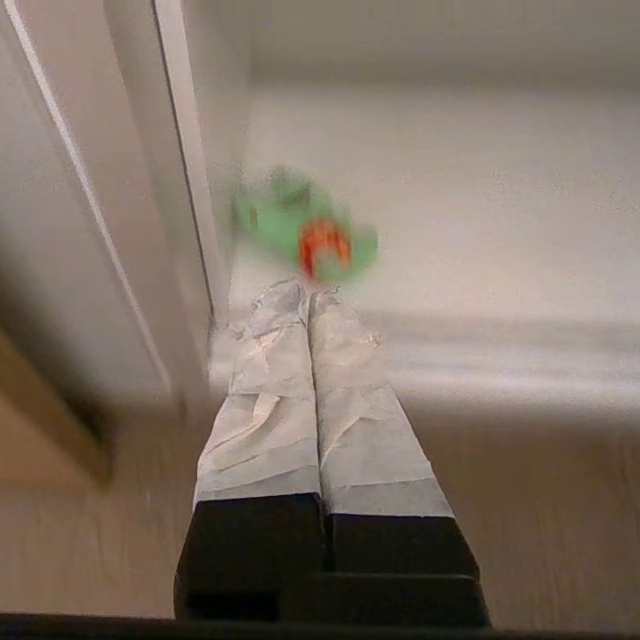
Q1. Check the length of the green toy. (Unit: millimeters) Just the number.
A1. 175

